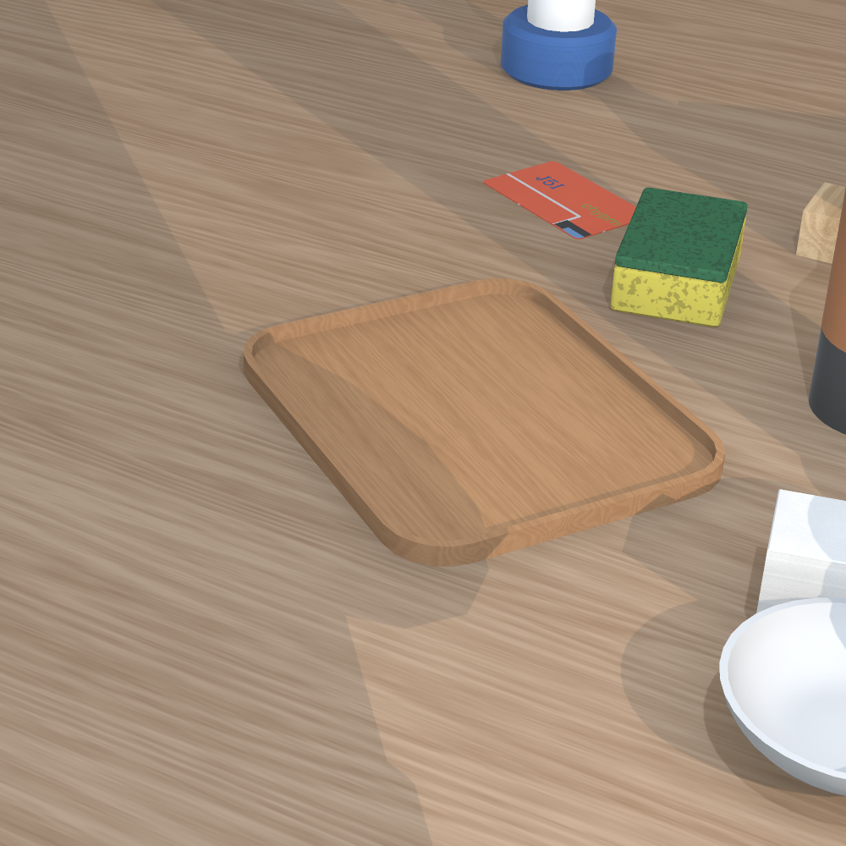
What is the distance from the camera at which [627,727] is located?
2.117 ft

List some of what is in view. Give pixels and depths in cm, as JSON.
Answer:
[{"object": "tray", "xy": [479, 420], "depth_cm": 80.9}]

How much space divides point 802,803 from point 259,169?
0.547 metres

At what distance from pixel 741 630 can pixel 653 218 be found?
0.326m

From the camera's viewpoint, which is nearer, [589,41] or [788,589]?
[788,589]

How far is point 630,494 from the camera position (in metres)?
0.751

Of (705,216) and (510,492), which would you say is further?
(705,216)

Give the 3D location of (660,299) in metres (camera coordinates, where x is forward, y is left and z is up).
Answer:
(0.892, -0.118, 0.061)

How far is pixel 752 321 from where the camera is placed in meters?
0.900

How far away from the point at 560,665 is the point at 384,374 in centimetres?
21.3

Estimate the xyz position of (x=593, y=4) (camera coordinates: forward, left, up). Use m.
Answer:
(1.142, -0.109, 0.266)

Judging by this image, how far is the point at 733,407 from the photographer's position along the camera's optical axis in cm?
83.1

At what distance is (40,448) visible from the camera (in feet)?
2.567

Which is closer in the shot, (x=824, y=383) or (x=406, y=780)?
(x=406, y=780)

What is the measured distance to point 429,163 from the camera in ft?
3.431

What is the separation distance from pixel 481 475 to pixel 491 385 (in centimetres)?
7.4

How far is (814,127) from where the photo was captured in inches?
43.72

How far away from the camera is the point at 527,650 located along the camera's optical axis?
26.75 inches
